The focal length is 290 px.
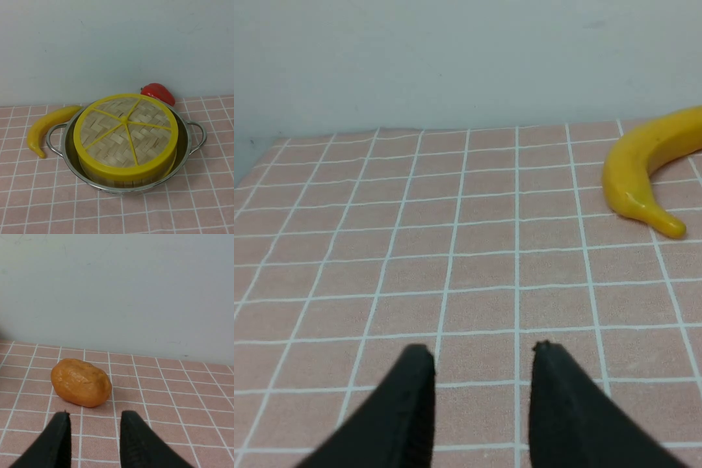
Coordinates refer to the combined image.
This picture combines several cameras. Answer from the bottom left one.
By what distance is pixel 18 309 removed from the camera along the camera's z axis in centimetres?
57.0

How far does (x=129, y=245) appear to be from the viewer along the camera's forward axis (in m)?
0.523

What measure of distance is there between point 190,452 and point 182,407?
0.094 metres

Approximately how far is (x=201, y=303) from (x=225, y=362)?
141 millimetres

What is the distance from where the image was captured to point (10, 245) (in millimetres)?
516

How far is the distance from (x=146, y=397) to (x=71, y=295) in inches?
9.51

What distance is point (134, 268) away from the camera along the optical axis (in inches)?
21.34

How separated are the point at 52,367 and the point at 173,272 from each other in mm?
275

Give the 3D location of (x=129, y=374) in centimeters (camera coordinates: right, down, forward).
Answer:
(2.3, 4.2, 53.1)

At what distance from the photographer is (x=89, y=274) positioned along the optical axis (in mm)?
544

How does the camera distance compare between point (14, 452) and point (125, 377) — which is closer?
point (14, 452)

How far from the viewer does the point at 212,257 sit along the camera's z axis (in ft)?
1.761

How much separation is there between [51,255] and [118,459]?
0.369 meters

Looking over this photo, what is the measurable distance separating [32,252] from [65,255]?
59 millimetres

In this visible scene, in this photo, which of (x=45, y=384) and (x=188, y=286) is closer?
(x=45, y=384)

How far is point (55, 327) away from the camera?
1.931 feet

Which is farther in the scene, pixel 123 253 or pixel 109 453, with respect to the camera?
pixel 123 253

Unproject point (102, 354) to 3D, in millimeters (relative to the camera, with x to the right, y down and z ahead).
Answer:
(-28, 7, 585)

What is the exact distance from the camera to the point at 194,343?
61.1cm

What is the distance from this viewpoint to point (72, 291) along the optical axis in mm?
558

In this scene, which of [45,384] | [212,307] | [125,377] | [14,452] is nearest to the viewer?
[14,452]

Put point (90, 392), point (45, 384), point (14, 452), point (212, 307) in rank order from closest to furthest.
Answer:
point (14, 452)
point (90, 392)
point (45, 384)
point (212, 307)

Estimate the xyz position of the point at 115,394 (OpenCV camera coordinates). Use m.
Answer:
(-0.002, 0.069, 0.467)
